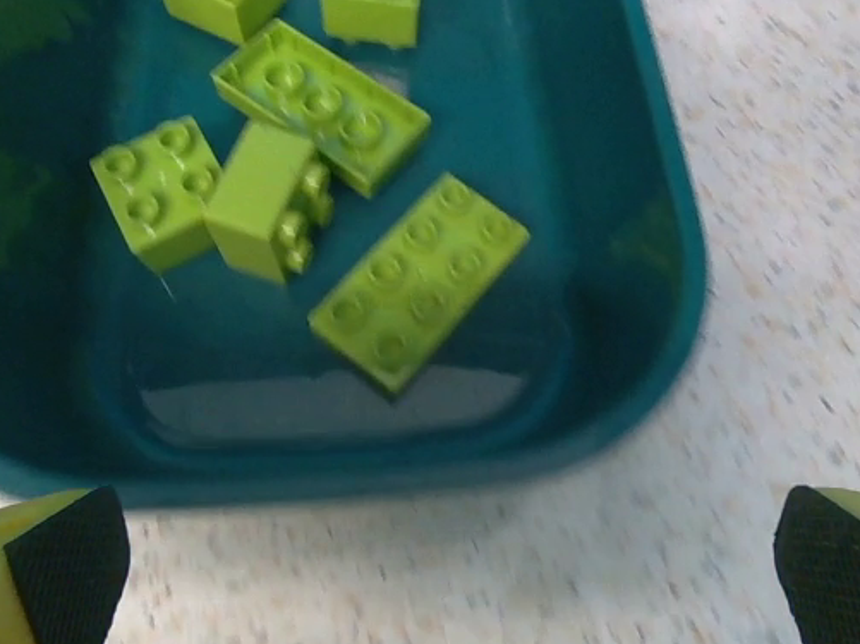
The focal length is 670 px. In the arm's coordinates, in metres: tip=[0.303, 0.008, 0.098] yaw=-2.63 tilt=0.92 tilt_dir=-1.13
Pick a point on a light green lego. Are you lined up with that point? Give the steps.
Light green lego: at (421, 280)
Going straight down, the gripper lands at: (421, 561)
Offset right in the image ≈ -0.001 m
Offset up in the image ≈ 0.073 m
Image right, in the arm's axes = (cos(yaw), sin(yaw)) = (cos(-2.63), sin(-2.63)) = (-0.872, -0.490)
Image up, in the arm's axes = (-sin(yaw), cos(yaw)) = (0.490, -0.872)
Move = offset right × image right + offset up × image up = -0.001 × (-0.872, -0.490) + 0.073 × (0.490, -0.872) = (0.037, -0.063) m
Target = tip + move = (0.303, 0.008) + (0.037, -0.063) = (0.340, -0.055) m
Length of the move = √(0.037² + (-0.063)²) = 0.073 m
Lined up (within 0.02 m)? 0.073 ≥ 0.02, so no
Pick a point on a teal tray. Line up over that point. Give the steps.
Teal tray: at (54, 366)
Going straight down, the gripper lands at: (421, 561)
Offset right in the image ≈ -0.094 m
Offset up in the image ≈ 0.045 m
Image right, in the arm's axes = (cos(yaw), sin(yaw)) = (cos(-2.63), sin(-2.63)) = (-0.872, -0.490)
Image up, in the arm's axes = (-sin(yaw), cos(yaw)) = (0.490, -0.872)
Move = offset right × image right + offset up × image up = -0.094 × (-0.872, -0.490) + 0.045 × (0.490, -0.872) = (0.104, 0.007) m
Target = tip + move = (0.303, 0.008) + (0.104, 0.007) = (0.407, 0.015) m
Length of the move = √(0.104² + 0.007²) = 0.104 m
Already lined up (within 0.02 m)? 0.104 ≥ 0.02, so no
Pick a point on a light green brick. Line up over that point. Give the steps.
Light green brick: at (272, 194)
Going straight down, the gripper lands at: (421, 561)
Offset right in the image ≈ -0.043 m
Offset up in the image ≈ 0.092 m
Image right, in the arm's axes = (cos(yaw), sin(yaw)) = (cos(-2.63), sin(-2.63)) = (-0.872, -0.490)
Image up, in the arm's axes = (-sin(yaw), cos(yaw)) = (0.490, -0.872)
Move = offset right × image right + offset up × image up = -0.043 × (-0.872, -0.490) + 0.092 × (0.490, -0.872) = (0.083, -0.059) m
Target = tip + move = (0.303, 0.008) + (0.083, -0.059) = (0.386, -0.051) m
Length of the move = √(0.083² + (-0.059)²) = 0.102 m
Already lined up (within 0.02 m)? 0.102 ≥ 0.02, so no
